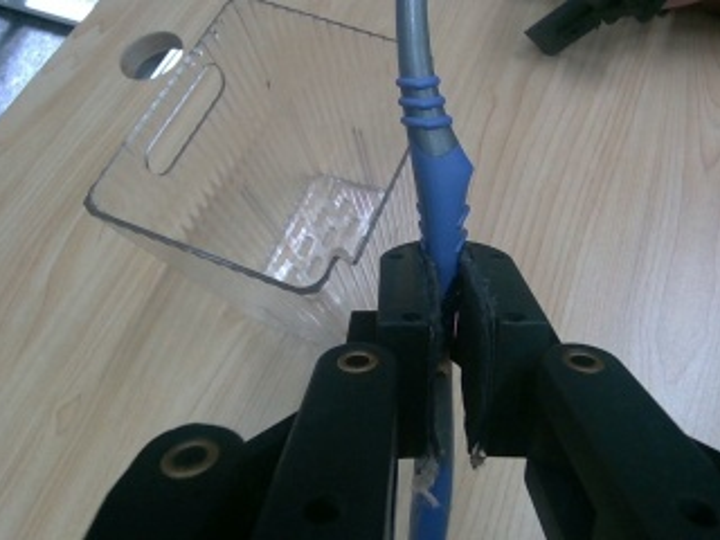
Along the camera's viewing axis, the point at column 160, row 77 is 37.2 centimeters out.
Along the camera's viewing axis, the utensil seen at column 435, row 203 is 9.8 centimeters out.
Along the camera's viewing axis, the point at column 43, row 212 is 33.5 centimeters out.
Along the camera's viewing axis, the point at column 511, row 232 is 26.6 centimeters out.
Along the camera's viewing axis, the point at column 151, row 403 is 26.3 centimeters out.
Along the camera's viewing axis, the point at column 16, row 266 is 32.0 centimeters out.
